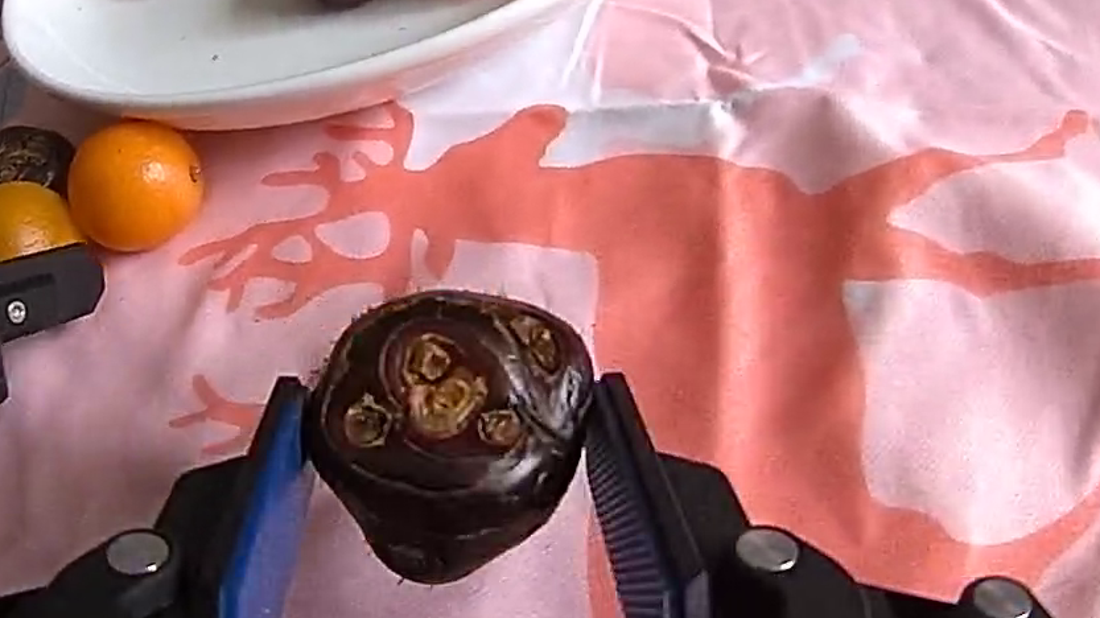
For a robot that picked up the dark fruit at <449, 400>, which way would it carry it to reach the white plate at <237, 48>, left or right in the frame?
left
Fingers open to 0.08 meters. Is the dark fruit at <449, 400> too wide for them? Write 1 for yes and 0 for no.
0
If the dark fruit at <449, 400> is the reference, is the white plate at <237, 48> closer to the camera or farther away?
farther
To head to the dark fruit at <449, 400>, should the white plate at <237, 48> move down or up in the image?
down
